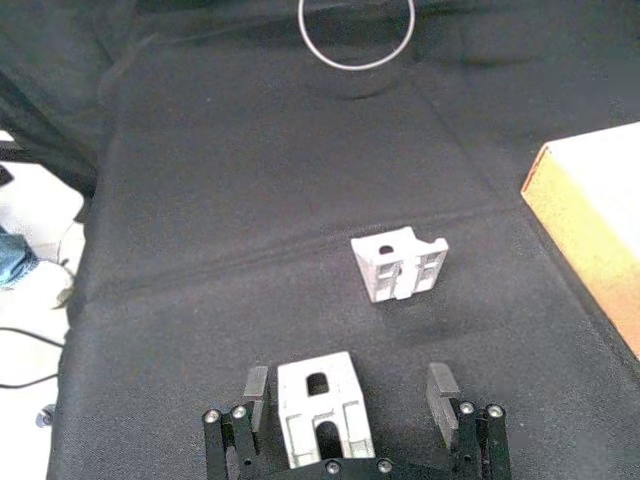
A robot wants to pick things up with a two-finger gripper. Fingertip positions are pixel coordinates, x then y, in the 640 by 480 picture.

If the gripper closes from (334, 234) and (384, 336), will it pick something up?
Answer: No

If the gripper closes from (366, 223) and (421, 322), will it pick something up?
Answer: Yes

